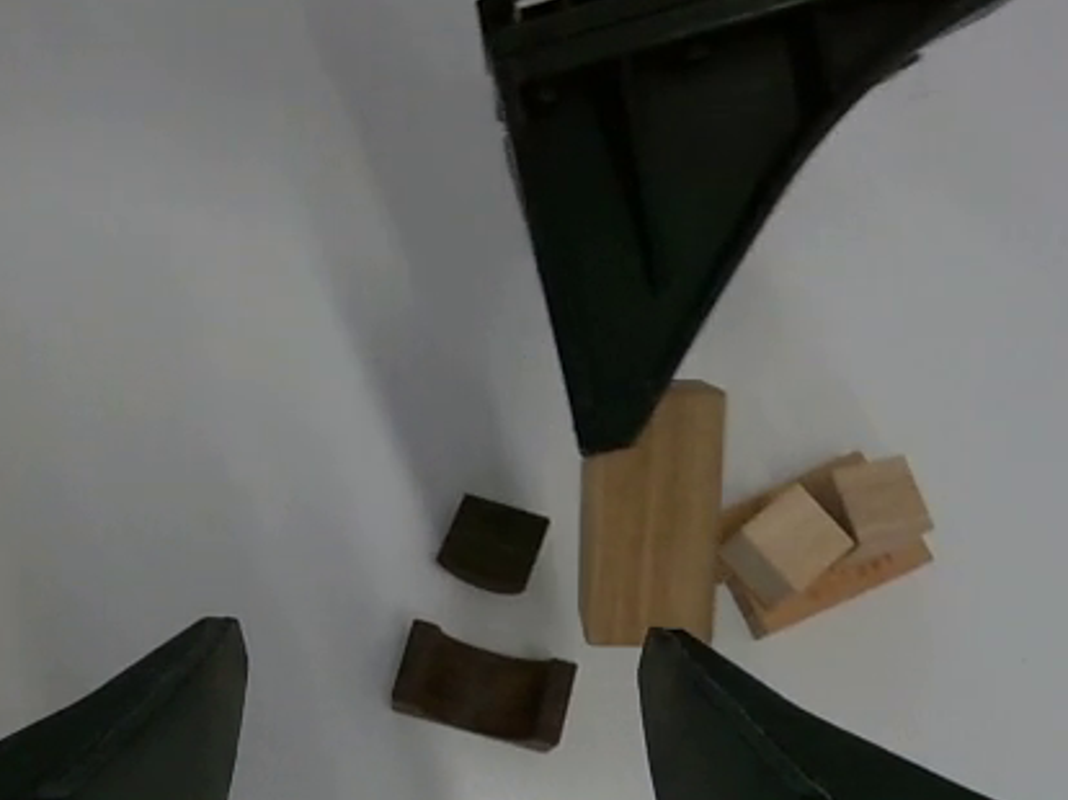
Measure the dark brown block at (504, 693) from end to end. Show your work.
Actual size ~ 5.9 cm
Endpoints: (400, 664), (566, 710)
Apparent size = sqrt((566 - 400)**2 + (710 - 664)**2) = 172 px
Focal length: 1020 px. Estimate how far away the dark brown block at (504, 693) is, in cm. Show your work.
Depth = focal length * actual size / apparent size = 1020 * 5.9 / 172 = 35.0 cm
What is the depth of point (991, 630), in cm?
39.4
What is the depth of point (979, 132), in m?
0.475
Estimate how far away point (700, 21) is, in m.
0.185
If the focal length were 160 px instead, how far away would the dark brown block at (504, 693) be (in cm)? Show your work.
Depth = focal length * actual size / apparent size = 160 * 5.9 / 172 = 5.5 cm
